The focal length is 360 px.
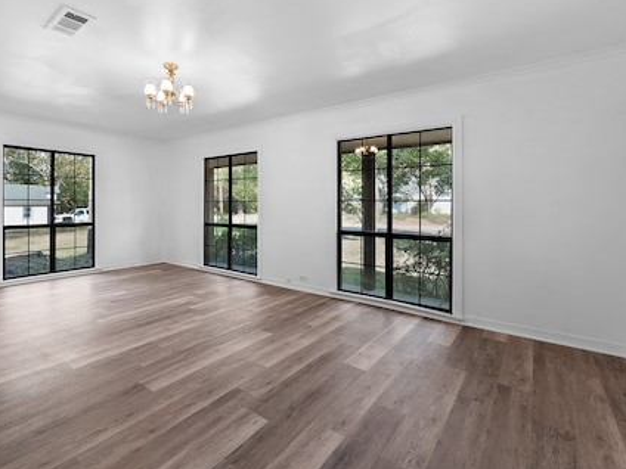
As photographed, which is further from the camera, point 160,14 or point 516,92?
point 516,92

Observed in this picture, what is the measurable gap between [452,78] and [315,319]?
308cm

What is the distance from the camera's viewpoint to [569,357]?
366 cm

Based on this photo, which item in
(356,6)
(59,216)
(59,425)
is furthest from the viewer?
(59,216)

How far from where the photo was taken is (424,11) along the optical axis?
2657 millimetres

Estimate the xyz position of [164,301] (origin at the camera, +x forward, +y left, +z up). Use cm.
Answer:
(465, 204, -90)

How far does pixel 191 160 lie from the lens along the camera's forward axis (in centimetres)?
694

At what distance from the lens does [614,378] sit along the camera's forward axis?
10.8ft

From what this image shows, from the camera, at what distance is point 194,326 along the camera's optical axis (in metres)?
3.79

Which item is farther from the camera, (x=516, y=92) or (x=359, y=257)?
(x=359, y=257)

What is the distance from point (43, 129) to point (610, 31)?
282 inches

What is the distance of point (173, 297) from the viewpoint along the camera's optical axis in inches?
192

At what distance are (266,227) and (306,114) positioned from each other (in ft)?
6.35

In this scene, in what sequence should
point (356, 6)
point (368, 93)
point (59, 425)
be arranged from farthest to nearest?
1. point (368, 93)
2. point (356, 6)
3. point (59, 425)

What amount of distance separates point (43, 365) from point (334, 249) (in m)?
3.69

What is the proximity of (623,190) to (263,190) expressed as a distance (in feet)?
13.8

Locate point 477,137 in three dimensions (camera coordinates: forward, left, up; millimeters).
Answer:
(4232, -1729, 1076)

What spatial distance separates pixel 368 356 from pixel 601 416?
1.48 metres

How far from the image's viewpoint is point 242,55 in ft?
10.4

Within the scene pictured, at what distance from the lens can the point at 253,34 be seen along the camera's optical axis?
9.14 feet

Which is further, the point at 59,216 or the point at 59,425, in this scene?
the point at 59,216

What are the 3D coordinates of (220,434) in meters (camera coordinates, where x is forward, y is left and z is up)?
(2.10, 0.56, -1.15)

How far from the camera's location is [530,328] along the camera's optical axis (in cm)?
410
